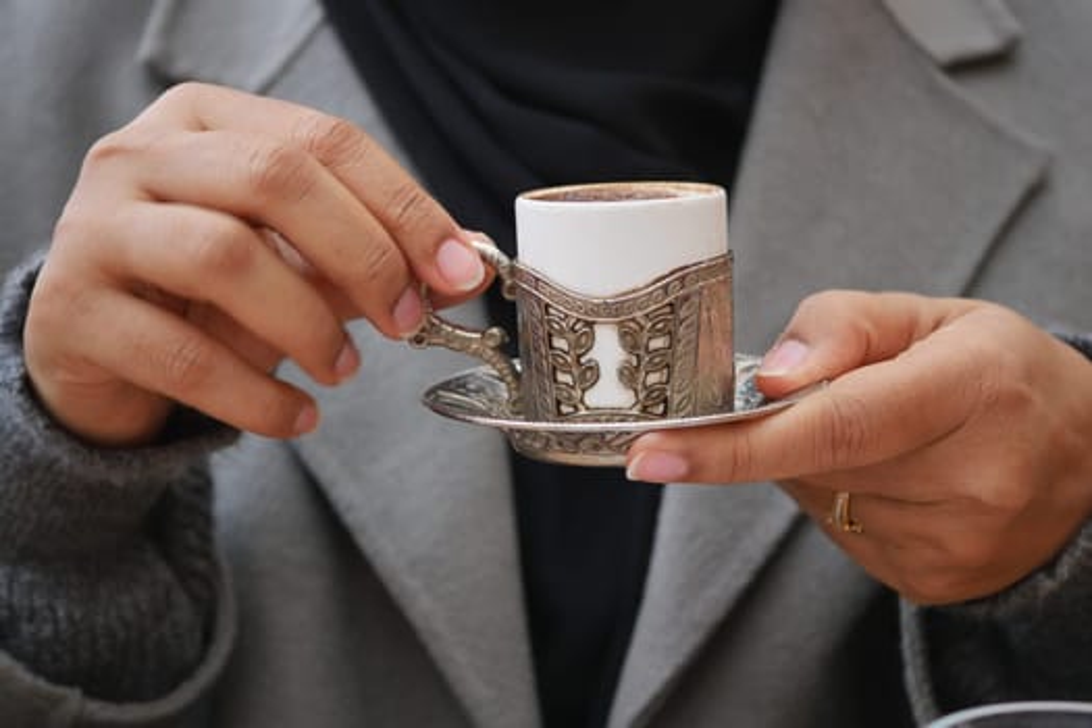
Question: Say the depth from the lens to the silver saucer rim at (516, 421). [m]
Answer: About 0.542 metres.

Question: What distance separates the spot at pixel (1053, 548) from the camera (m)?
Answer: About 0.617 metres.

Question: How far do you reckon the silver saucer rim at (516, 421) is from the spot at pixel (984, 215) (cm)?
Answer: About 26.6 centimetres.

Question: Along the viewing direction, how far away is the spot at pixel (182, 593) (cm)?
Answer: About 66.8 centimetres.

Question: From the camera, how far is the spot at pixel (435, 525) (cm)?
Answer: About 71.4 centimetres.

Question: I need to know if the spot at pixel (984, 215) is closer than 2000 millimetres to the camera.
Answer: Yes.

